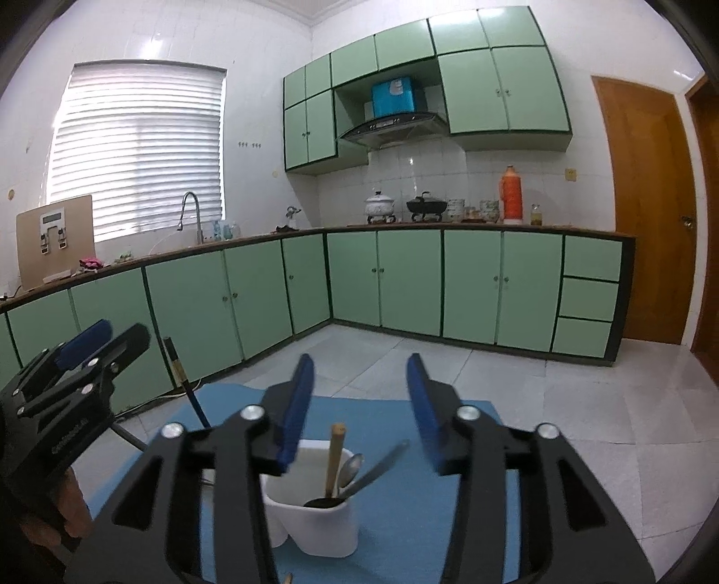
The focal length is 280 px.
[request] For the surface at [161, 401] and the surface at [181, 382], which is farther from the camera?
[reply] the surface at [161, 401]
[request] Tell me the distance from the viewpoint to the surface at [572, 329]. A rough figure will do. Write numbers in words.
[reply] one hundred twenty-four centimetres
[request] Quick one: depth of the surface at [400, 276]? A rough figure will do. Write numbers in words.
[reply] one hundred eighty-three centimetres
[request] For this image, determine the depth of the surface at [328, 245]. A rough figure will do. Write numbers in words.
[reply] two hundred twelve centimetres
[request] Tell me the distance between the camera and the surface at [181, 327]. A rough figure will do. Write numbers in words.
[reply] one hundred twenty-five centimetres
